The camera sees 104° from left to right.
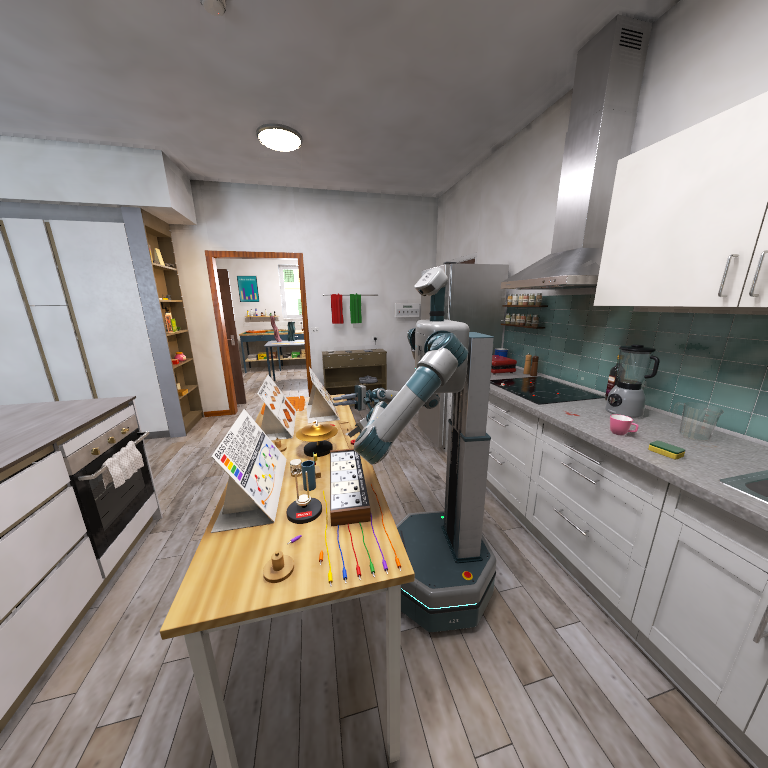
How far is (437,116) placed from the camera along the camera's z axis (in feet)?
7.667

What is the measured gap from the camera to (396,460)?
2.971 metres

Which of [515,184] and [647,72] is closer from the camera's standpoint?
[647,72]

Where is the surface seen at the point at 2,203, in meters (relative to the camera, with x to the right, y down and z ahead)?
(-3.469, -1.641, 2.713)

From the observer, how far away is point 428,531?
1.697 metres

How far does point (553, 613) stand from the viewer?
1502mm

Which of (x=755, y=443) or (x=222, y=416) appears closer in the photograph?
(x=755, y=443)

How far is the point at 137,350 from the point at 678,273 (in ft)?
14.346

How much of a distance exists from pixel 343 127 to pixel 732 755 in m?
4.005

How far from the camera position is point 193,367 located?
3961mm

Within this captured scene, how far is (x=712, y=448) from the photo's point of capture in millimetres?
1261

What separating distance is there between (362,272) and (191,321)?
7.634ft

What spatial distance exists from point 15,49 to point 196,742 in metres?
3.531

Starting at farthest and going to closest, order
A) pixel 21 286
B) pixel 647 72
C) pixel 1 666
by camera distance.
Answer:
pixel 21 286 → pixel 647 72 → pixel 1 666

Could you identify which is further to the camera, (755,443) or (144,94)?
(144,94)

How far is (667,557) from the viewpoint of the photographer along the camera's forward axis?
3.791 feet

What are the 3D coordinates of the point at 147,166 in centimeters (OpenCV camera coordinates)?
(-222.3, -204.5, 280.5)

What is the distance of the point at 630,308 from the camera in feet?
5.820

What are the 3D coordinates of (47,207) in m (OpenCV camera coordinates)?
(-3.148, -1.651, 2.791)

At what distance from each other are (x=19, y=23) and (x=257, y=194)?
86.61 inches

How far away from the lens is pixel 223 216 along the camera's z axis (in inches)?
142.96

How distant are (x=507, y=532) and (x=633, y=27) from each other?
293.9cm

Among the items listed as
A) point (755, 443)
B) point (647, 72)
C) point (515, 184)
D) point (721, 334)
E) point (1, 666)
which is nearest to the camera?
point (1, 666)
